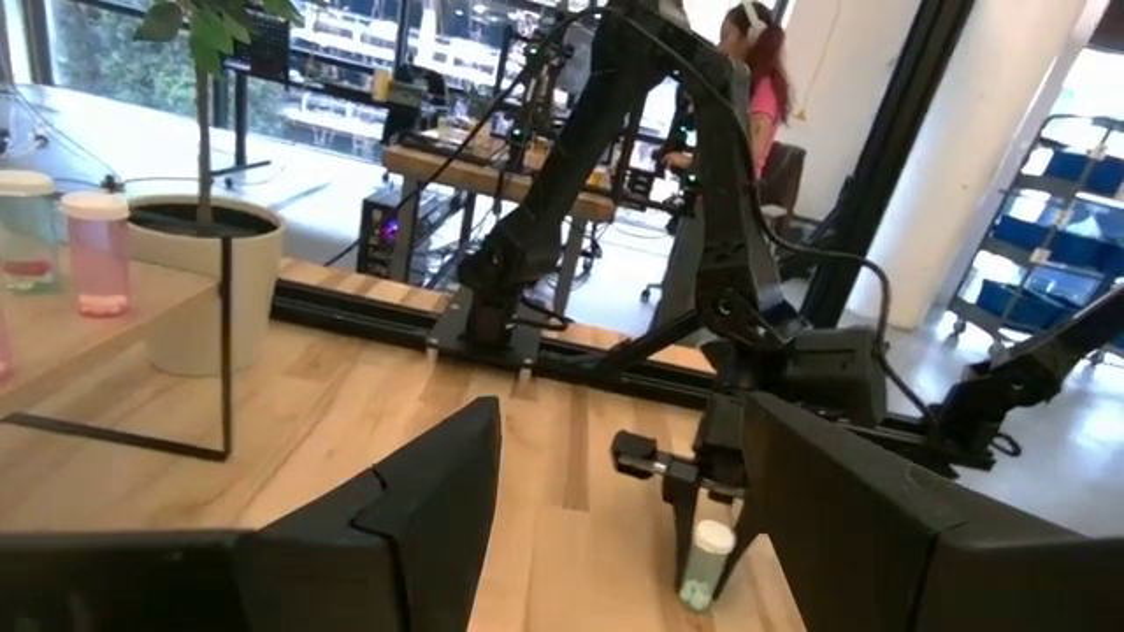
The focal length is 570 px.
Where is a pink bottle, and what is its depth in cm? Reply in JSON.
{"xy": [95, 209], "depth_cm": 28.6}
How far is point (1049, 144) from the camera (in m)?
3.850
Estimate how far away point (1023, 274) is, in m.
3.905
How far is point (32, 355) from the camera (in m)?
0.261
